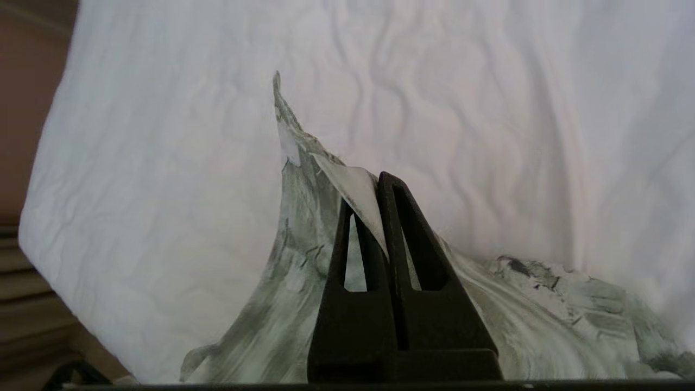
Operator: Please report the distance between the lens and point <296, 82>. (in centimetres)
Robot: 43.3
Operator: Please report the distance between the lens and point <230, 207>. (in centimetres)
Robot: 47.7
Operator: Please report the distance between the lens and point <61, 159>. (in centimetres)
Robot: 69.4
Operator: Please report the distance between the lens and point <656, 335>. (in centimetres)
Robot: 23.5
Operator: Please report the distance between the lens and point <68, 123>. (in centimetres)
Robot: 69.3
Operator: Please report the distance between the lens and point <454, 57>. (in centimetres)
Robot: 34.2
